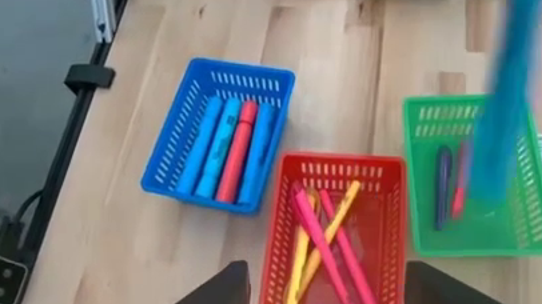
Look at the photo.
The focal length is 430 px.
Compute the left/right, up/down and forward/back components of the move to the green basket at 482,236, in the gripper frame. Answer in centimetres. right: 17.1 cm, down: 11.3 cm, forward: 27.3 cm
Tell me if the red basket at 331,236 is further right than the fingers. yes
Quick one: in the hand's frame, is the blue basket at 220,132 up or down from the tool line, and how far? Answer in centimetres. down: 3.2 cm
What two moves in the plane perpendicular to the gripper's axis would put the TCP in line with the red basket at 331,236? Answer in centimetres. right: 2.9 cm, down: 11.0 cm
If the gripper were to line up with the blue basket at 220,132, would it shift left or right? left
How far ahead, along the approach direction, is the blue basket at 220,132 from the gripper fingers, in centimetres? 36.1 cm
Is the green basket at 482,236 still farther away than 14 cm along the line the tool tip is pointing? yes
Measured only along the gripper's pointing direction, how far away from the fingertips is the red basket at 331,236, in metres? 0.268 m
